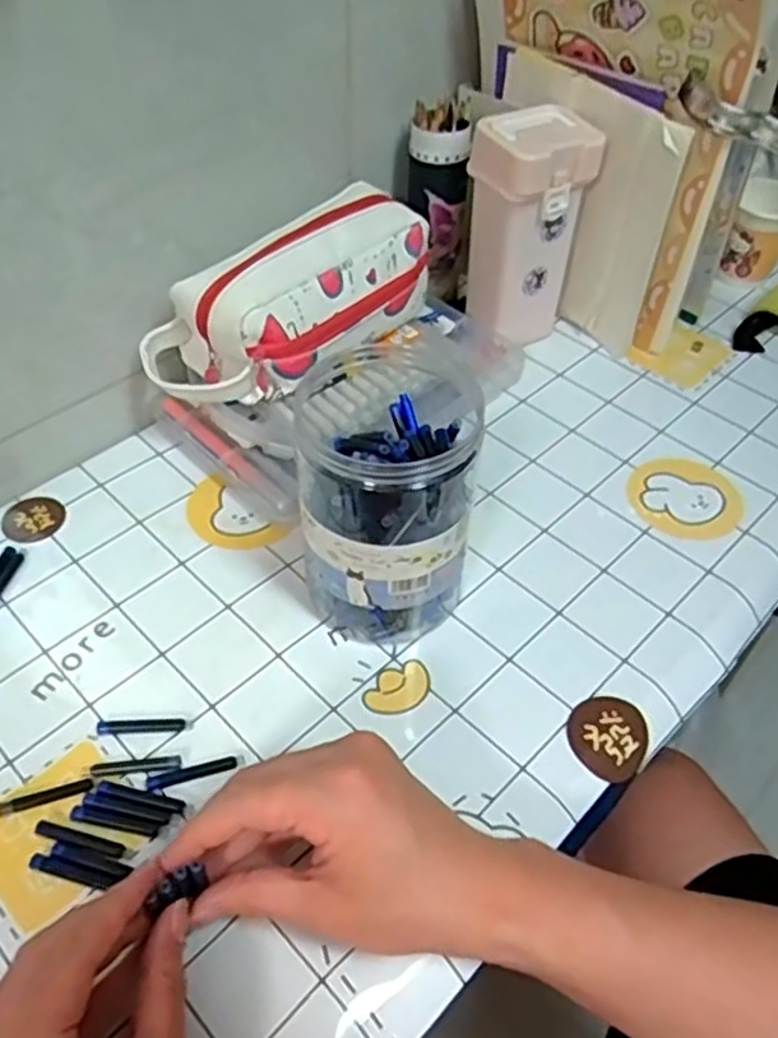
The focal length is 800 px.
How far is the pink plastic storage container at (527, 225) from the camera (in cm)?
62.7
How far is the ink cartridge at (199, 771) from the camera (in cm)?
42.4
